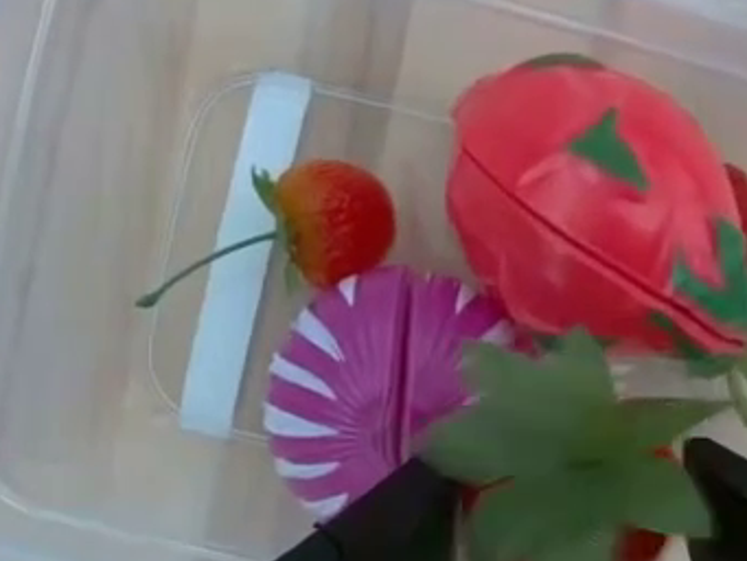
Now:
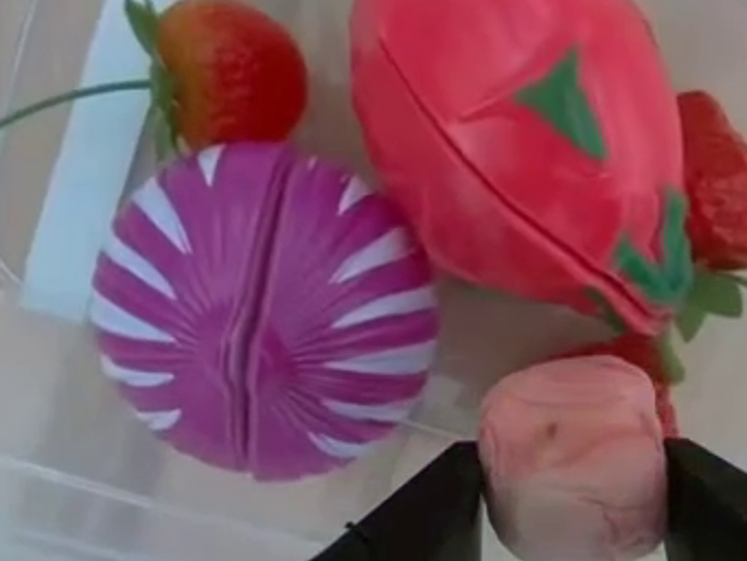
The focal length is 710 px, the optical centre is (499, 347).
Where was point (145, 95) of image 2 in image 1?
[269, 245]
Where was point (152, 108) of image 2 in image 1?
[275, 255]
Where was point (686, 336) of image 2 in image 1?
out of view
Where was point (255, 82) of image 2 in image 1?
[353, 219]
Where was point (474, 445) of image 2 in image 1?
on the gripper
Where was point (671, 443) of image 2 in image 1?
on the gripper
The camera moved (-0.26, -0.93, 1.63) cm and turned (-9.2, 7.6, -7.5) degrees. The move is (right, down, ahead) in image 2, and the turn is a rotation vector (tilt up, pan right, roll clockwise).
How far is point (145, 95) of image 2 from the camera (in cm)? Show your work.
Same point in image 1: (269, 245)
Lens distortion: small
Without the rotation = (269, 245) rotated by (9.2, -7.6, 7.5) degrees = (172, 77)
Shift in x = 172 − 145 = 27 px
Pixels from centre = 172 − 499 = -327 px
Depth = (focal length × move right − pixels from centre × move ahead) ÷ shift = (710 × (-0.26) − (-327) × 1.63) ÷ 27 = (-184.6 − (-533.01)) ÷ 27 = 348.41 ÷ 27 = 12.9 cm
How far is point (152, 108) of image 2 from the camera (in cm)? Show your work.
Same point in image 1: (275, 255)
Lens distortion: small
Without the rotation = (275, 255) rotated by (9.2, -7.6, 7.5) degrees = (178, 89)
Shift in x = 178 − 152 = 26 px
Pixels from centre = 178 − 499 = -321 px
Depth = (focal length × move right − pixels from centre × move ahead) ÷ shift = (710 × (-0.26) − (-321) × 1.63) ÷ 26 = (-184.6 − (-523.23)) ÷ 26 = 338.63 ÷ 26 = 13.0 cm
